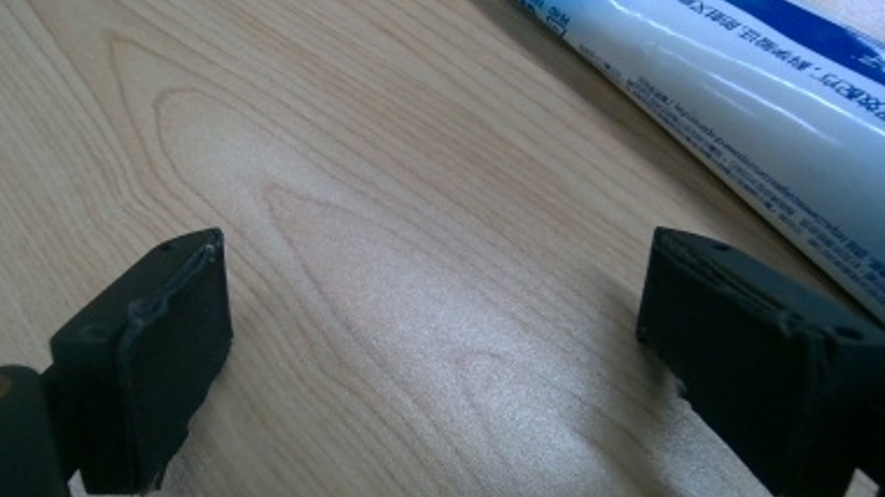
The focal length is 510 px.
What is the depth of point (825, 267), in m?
0.10
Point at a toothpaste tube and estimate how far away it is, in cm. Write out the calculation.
Position in the image: (753, 75)
Opposite edges: (676, 133), (793, 0)
Apparent span = √((793 − 676)² + (133 − 0)²) = 177 px
Physical span ≈ 3.7 cm
Distance = focal length × physical span / apparent span = 510 × 3.7 / 177 = 10.7 cm
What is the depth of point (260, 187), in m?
0.12
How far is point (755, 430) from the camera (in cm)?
6.5
